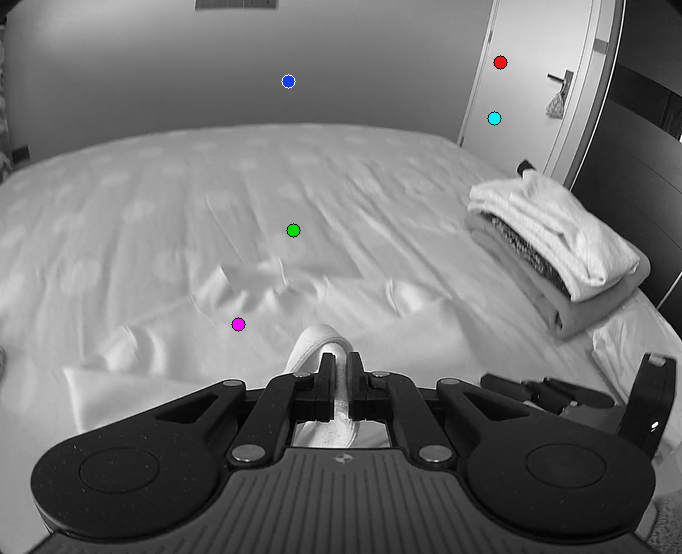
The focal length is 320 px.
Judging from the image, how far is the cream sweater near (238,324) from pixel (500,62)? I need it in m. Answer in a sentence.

The Euclidean distance from the cream sweater near (238,324) to pixel (500,62) measures 2.40 m.

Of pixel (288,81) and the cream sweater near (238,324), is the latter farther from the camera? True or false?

false

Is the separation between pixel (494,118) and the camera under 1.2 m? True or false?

false

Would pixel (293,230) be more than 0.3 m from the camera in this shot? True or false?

true

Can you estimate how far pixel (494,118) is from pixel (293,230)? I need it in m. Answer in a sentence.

distance from pixel (293,230) to pixel (494,118) is roughly 2.10 m

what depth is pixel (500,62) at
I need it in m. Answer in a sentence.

The z-distance from the camera to pixel (500,62) is 1.63 m.

